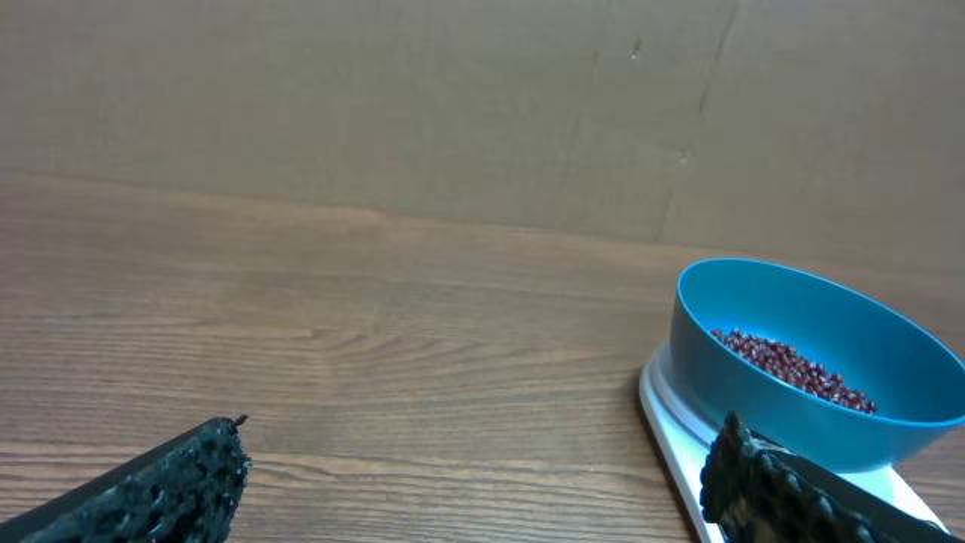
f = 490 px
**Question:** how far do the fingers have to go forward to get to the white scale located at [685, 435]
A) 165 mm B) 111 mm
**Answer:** A) 165 mm

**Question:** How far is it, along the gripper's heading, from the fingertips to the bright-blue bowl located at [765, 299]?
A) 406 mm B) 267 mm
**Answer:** B) 267 mm

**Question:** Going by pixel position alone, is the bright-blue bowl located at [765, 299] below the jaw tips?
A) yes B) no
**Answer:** B) no

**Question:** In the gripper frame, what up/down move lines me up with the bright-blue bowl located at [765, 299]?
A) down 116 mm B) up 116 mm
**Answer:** A) down 116 mm

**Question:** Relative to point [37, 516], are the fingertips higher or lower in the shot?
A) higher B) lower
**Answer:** A) higher

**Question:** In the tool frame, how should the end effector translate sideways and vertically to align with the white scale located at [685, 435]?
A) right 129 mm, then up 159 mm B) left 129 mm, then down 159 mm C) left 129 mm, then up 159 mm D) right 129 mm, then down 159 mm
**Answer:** D) right 129 mm, then down 159 mm

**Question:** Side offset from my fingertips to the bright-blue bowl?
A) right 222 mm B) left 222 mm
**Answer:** A) right 222 mm

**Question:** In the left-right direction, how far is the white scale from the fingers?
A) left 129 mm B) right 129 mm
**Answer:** B) right 129 mm

